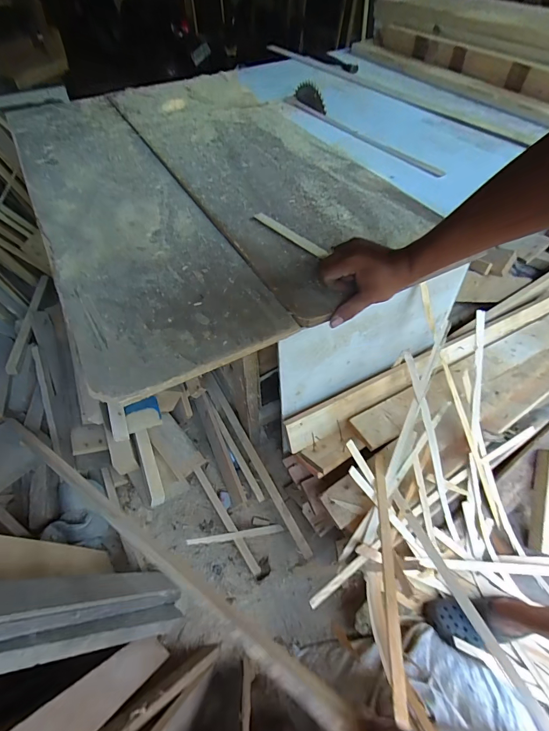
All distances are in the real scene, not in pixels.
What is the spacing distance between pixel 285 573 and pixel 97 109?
138.1cm

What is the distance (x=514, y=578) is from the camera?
98.1 cm

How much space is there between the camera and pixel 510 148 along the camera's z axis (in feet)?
2.69

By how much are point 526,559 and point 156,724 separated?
100.3 cm

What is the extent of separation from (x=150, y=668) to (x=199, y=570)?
0.26 m

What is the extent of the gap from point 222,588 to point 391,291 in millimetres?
926

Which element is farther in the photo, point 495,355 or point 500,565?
point 495,355

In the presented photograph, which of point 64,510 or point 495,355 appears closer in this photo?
point 64,510

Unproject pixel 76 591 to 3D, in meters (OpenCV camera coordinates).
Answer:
(-0.357, 0.407, 0.628)

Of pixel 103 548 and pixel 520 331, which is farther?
pixel 520 331

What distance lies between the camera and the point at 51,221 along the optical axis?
63.6cm

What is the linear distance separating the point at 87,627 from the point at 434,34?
181.2 cm

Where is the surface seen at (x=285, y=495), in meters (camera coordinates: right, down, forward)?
(0.032, 0.407, 1.116)

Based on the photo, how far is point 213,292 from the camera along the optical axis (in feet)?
1.63

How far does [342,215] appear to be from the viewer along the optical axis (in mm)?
619

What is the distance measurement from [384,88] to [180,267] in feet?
2.98

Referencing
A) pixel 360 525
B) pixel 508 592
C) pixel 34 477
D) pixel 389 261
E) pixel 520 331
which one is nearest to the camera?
pixel 389 261

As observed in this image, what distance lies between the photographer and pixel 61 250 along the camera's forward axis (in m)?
0.57

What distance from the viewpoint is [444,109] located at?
93.5 centimetres

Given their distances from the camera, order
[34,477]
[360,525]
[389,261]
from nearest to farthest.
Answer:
1. [389,261]
2. [360,525]
3. [34,477]

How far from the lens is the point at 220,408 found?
48.46 inches

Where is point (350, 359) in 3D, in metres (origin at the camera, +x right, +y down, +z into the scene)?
(0.203, -0.014, 0.977)

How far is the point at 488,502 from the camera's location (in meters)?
1.05
